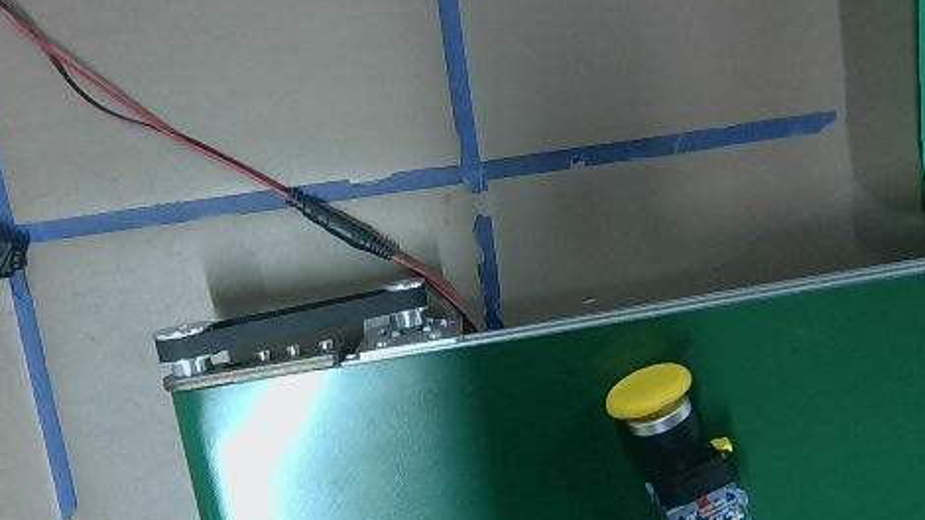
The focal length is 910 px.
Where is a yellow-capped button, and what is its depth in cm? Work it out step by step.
Pixel: (650, 390)
Endpoints: (607, 403), (692, 379)
Size in pixels = √((692 − 607)² + (403 − 379)²) = 88 px
Physical size ≈ 3.8 cm
Depth = focal length × physical size / size in pixels = 910 × 3.8 / 88 = 39.3 cm
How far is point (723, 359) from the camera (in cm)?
40.6
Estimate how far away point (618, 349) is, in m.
0.405
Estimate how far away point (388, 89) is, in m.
0.453
